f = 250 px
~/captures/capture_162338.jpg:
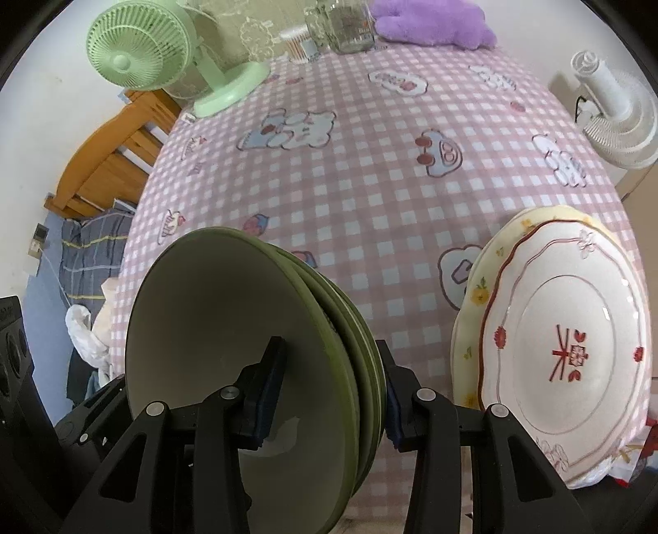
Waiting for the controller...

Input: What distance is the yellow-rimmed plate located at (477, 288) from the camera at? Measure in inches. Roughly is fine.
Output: about 5 inches
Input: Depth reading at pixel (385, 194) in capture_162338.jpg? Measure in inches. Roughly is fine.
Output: about 8 inches
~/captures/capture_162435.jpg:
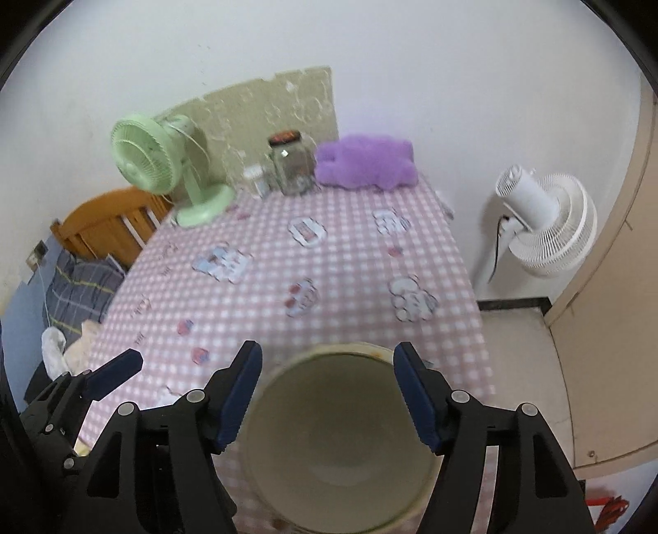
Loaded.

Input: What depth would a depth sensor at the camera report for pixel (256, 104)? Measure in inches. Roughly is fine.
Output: about 19 inches
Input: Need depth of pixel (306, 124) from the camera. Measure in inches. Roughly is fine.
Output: about 20 inches
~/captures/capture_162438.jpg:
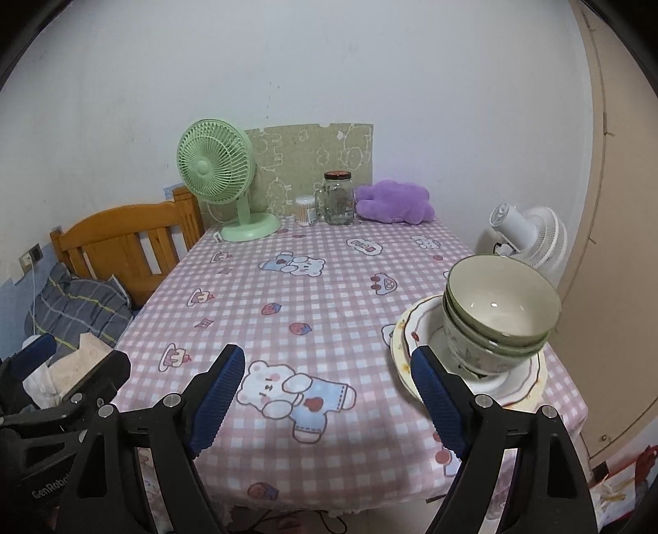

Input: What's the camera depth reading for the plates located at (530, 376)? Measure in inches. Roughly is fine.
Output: about 8 inches
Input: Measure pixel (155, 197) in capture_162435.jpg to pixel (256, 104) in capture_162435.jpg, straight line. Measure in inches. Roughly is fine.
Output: about 17 inches
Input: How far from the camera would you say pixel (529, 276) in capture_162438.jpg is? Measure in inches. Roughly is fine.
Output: about 8 inches
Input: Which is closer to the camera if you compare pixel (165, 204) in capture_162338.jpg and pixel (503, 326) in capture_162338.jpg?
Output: pixel (503, 326) in capture_162338.jpg
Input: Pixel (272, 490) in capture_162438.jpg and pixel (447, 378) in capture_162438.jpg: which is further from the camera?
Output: pixel (272, 490) in capture_162438.jpg
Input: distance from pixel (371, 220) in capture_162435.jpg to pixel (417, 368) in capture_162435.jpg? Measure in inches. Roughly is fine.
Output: about 16 inches
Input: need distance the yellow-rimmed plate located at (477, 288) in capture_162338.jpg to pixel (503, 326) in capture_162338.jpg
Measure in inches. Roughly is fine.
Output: about 1 inch
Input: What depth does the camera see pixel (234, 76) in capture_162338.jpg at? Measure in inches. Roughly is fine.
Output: about 14 inches
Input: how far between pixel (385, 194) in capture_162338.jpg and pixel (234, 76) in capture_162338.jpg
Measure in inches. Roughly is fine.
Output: about 17 inches
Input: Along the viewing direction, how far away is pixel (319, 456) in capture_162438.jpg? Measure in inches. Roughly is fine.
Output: about 8 inches
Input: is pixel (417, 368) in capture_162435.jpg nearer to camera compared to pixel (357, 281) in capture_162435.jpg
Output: yes
